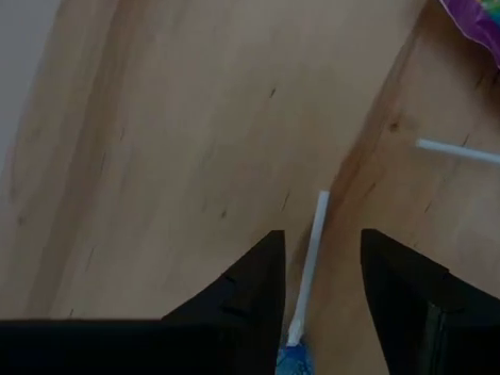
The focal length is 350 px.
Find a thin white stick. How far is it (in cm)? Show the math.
Position in the image: (296, 331)
Edges: (292, 345), (323, 191)
Span in pixels = sqrt((323 - 292)**2 + (345 - 191)**2) = 157 px
Physical span ~ 5.5 cm
Depth = focal length * physical span / span in pixels = 350 * 5.5 / 157 = 12.3 cm
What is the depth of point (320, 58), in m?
0.102
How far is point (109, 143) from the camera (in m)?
0.102
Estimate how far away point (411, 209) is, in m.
0.115
